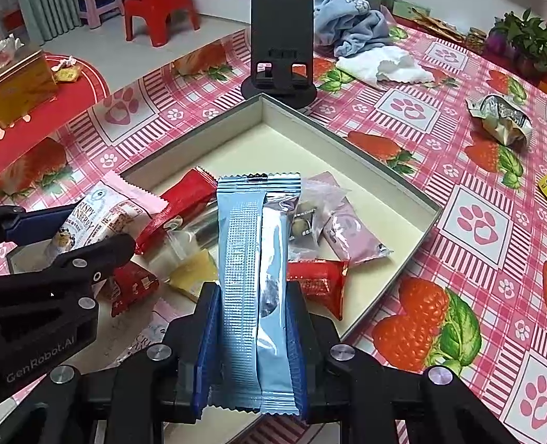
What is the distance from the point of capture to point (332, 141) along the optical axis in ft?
0.920

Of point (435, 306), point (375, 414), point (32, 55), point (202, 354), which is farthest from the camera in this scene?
point (32, 55)

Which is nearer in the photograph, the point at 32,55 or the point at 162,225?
the point at 162,225

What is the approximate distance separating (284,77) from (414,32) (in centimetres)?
40.3

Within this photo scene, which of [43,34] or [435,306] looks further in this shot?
[43,34]

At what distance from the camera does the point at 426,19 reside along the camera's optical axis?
1104mm

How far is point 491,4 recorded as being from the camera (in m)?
0.967

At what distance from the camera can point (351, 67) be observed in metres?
0.392

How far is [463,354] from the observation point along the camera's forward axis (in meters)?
0.195

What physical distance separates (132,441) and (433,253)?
0.840 ft

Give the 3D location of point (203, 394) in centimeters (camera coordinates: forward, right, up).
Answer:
(7.0, -1.7, -4.3)

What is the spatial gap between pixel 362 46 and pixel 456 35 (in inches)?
42.98

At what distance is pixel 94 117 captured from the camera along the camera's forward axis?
28.9 cm

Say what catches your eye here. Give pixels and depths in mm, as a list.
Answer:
- long light-blue snack bar packet (254,269): 116 mm
- tray (400,186): 251 mm
- silver wrapper (502,120): 316 mm

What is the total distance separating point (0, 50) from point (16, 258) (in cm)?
64.1

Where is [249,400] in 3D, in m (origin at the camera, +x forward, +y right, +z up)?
(0.098, -0.007, -0.061)

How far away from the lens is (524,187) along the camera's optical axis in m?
0.290

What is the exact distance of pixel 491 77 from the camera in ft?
1.436
